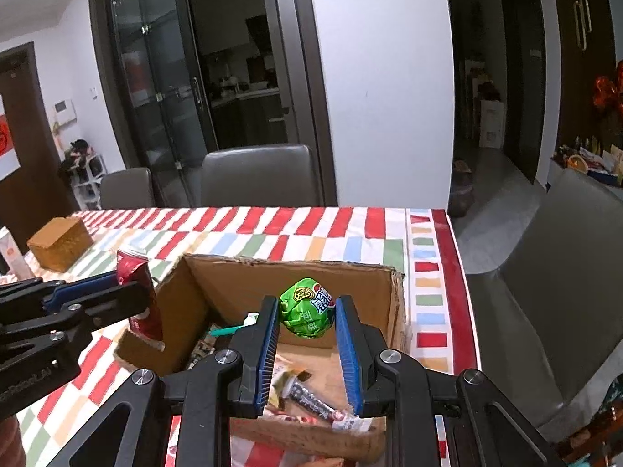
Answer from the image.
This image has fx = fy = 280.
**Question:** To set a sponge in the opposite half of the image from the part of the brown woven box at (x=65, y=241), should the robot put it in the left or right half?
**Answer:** right

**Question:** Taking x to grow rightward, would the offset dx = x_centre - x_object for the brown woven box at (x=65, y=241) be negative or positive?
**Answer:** positive

